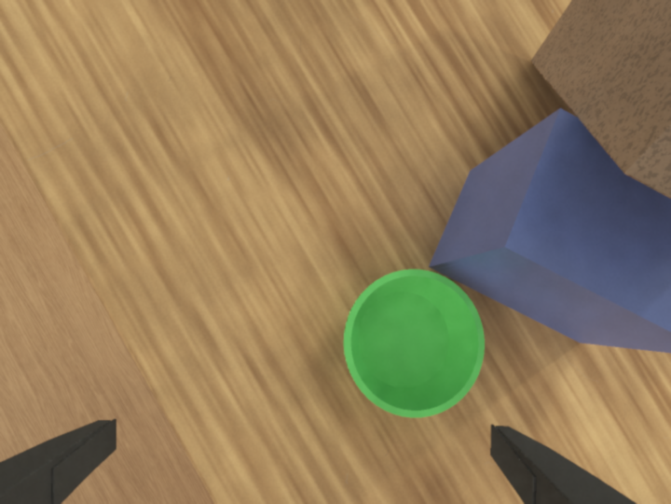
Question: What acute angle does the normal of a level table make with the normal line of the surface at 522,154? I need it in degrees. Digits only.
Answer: 90

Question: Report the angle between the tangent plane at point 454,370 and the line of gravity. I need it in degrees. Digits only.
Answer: 26

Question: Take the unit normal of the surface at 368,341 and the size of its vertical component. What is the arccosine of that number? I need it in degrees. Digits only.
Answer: 0

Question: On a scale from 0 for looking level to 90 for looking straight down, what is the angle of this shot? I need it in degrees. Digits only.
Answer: 79

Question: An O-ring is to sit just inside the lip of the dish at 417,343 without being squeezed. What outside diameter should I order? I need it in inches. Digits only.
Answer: 2

